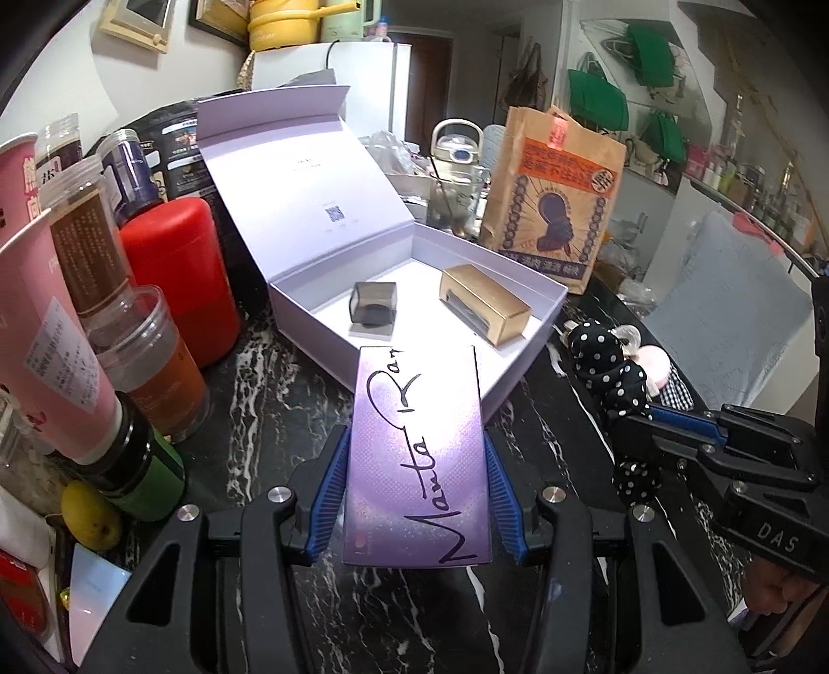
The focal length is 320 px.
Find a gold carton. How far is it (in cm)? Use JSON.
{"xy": [479, 300], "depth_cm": 31.4}
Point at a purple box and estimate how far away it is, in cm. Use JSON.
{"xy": [415, 492], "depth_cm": 10.0}
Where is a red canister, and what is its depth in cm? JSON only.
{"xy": [171, 244], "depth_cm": 18.6}
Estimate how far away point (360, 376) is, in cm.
12.7
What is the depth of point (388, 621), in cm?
14.1
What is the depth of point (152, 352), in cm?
16.7
